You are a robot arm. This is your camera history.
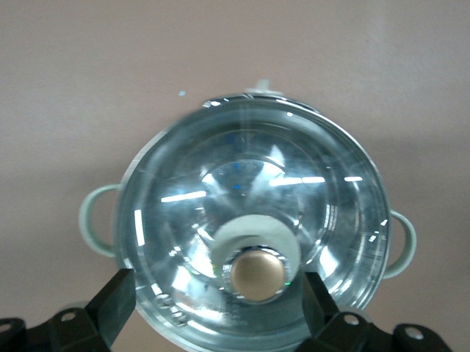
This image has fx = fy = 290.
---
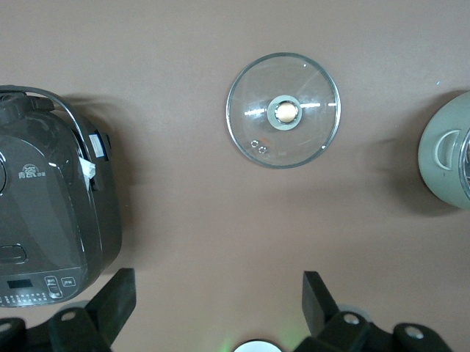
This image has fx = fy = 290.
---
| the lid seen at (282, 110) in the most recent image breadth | 24.1 cm |
